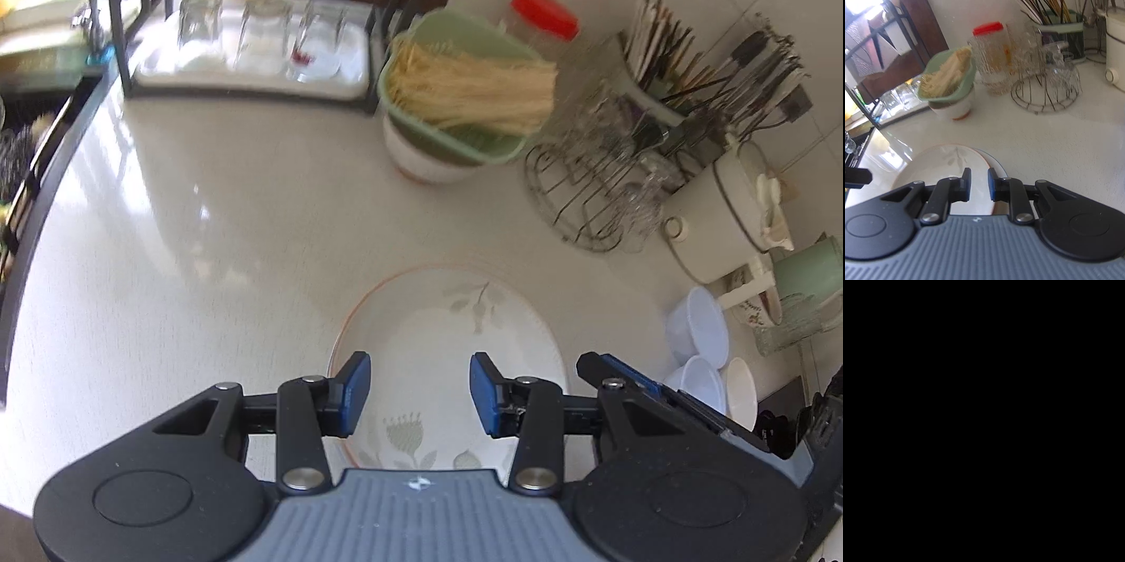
How far from the camera would you say point (852, 74) is? (Unit: cm) -> 33.3 centimetres
Which is farther out, point (1063, 138) or point (1060, 99)? -> point (1060, 99)
Is it the case that point (1056, 188) is closer to the camera than point (902, 114)? (yes/no) -> yes
Give me the range from the camera to point (1036, 93). (Unit: cm) -> 36.2 centimetres
Compute the depth of point (1081, 140) in camera coordinates. (Unit: cm) -> 25.1 centimetres
